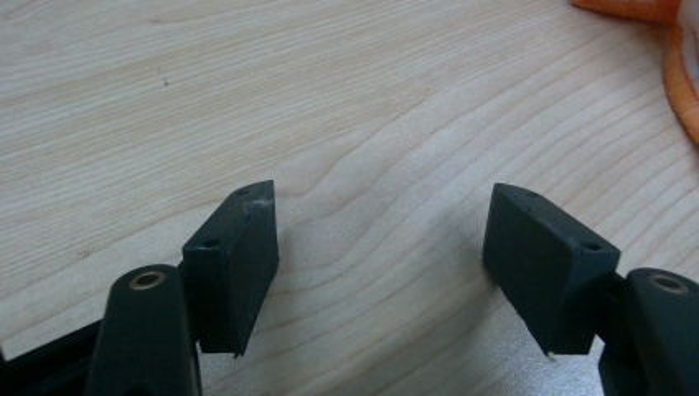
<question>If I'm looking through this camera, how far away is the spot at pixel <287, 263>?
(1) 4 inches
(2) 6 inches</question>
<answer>1</answer>
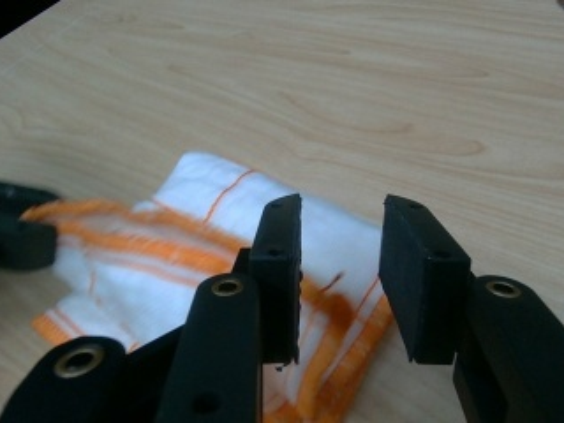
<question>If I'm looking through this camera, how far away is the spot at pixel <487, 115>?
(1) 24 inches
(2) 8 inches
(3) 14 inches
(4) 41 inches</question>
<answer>2</answer>
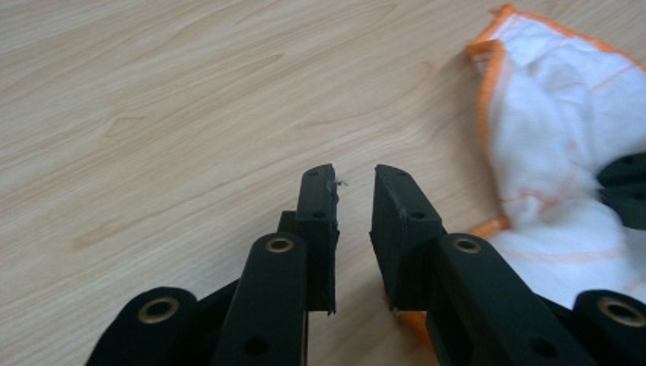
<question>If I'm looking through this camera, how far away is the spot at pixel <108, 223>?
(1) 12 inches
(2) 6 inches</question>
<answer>2</answer>
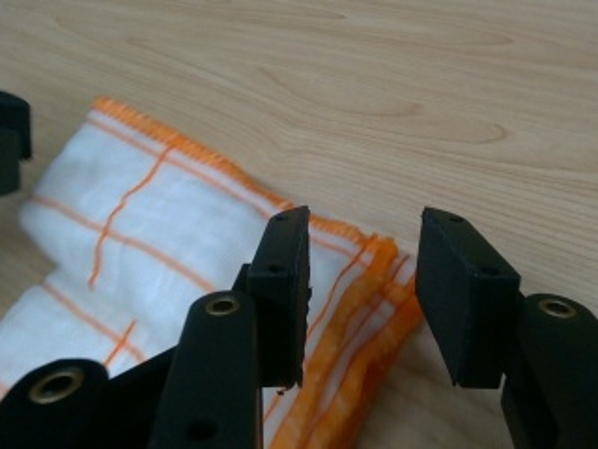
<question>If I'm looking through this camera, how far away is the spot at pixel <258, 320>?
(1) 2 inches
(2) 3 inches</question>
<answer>2</answer>
